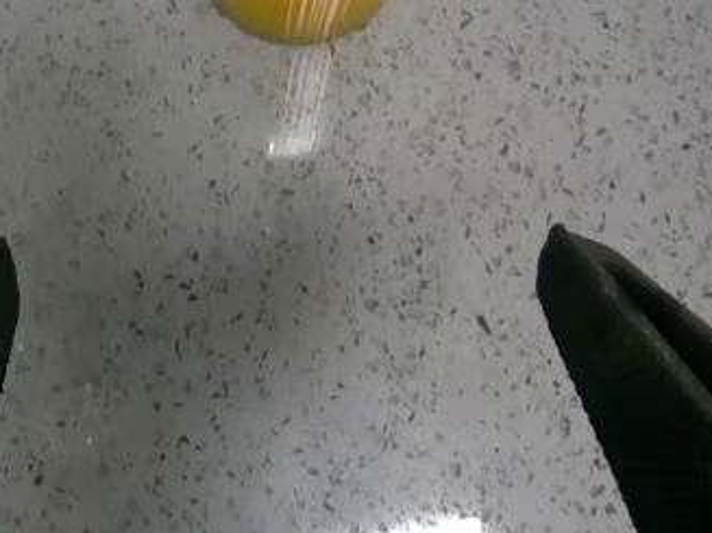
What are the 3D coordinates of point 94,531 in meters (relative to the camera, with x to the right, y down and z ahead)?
(-0.084, 0.086, 0.215)

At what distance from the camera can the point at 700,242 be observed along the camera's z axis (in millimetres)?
261

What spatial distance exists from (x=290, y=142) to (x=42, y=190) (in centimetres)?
8.8

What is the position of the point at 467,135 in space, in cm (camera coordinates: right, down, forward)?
(3.7, -4.5, 25.5)

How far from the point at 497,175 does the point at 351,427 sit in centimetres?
10.0

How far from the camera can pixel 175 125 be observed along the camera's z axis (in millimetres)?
240

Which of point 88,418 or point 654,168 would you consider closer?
point 88,418

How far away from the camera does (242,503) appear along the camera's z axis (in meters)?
0.224

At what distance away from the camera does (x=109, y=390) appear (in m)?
0.222

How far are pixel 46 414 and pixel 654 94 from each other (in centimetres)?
23.6

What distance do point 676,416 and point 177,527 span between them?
0.170 metres

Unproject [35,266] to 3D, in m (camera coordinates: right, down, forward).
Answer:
(-0.108, 0.000, 0.224)

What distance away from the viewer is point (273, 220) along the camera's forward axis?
0.240 metres

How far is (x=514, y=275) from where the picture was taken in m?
0.250

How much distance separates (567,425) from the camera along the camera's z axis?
0.245 metres

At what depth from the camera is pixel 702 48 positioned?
273 millimetres

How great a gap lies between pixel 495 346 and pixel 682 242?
7.4 centimetres

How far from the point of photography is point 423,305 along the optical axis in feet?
0.798
